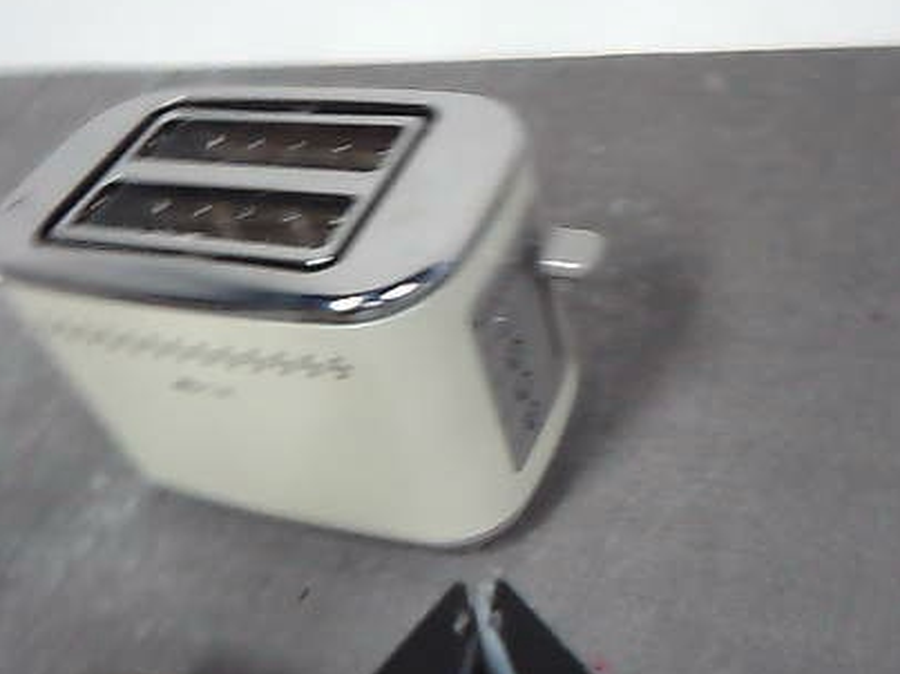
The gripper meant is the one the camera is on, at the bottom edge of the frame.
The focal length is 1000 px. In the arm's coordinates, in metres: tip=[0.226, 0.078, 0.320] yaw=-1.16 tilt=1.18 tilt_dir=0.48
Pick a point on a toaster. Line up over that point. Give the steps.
Toaster: at (286, 284)
Where the gripper would land: below the image
Gap right in the image ≈ -0.093 m
Gap up in the image ≈ 0.244 m
Image right, in the arm's axes = (cos(yaw), sin(yaw)) = (cos(-1.16), sin(-1.16)) = (0.399, -0.917)
Image up, in the arm's axes = (-sin(yaw), cos(yaw)) = (0.917, 0.399)
Move = gap right × image right + gap up × image up = -0.093 × (0.399, -0.917) + 0.244 × (0.917, 0.399) = (0.187, 0.183) m
New position = tip + move = (0.226, 0.078) + (0.187, 0.183) = (0.413, 0.261) m
Length of the move = √(0.187² + 0.183²) = 0.262 m
Lined up before moving (within 0.02 m)? 0.262 ≥ 0.02, so no
